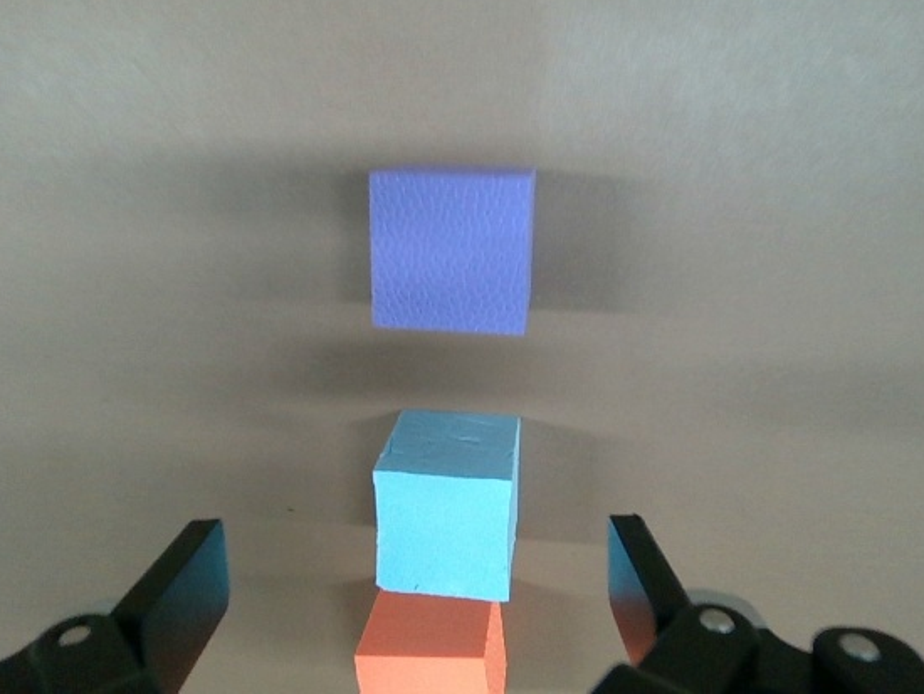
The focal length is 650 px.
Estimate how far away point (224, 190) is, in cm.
31.1
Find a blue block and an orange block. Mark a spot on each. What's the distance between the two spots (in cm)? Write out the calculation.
Blue block: at (447, 466), depth ~ 27.6 cm
Orange block: at (435, 644), depth ~ 30.0 cm
Difference across the image ~ 9.0 cm
Depth difference = 30.0 - 27.6 = 2.4 cm
Total distance = sqrt(difference across the image**2 + depth difference**2) = sqrt(9.0**2 + 2.4**2) = 9.3 cm
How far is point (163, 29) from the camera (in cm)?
29.6
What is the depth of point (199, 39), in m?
0.295
